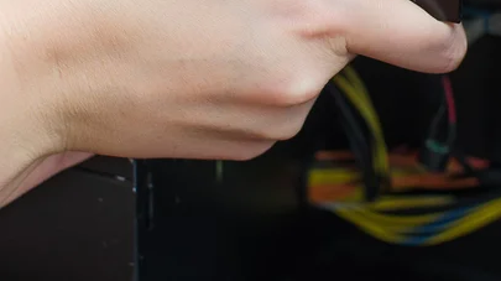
1. Estimate the distance that separates the red wire at (449, 100) and the cable bundle at (407, 180). No need to be exact.
0.07 m.
2. Estimate the distance that separates point (128, 42) and point (335, 170). No need to be exact.
0.22 m.
3. Estimate the distance that separates point (154, 173) and point (168, 145). No need to be exact.
0.05 m.
4. Compare the depth of the cable bundle at (407, 180) and point (168, 145). Which is farther?
The cable bundle at (407, 180).
5. does the camera sit more than 0.28 m from point (154, 173)
Reply YES or NO.
YES.
6. What depth would a depth sensor at the camera report for the red wire at (449, 100)? No need to be exact.
0.64 m.
7. Depth-wise, point (335, 170) or point (128, 42): which comes first?
Point (128, 42).
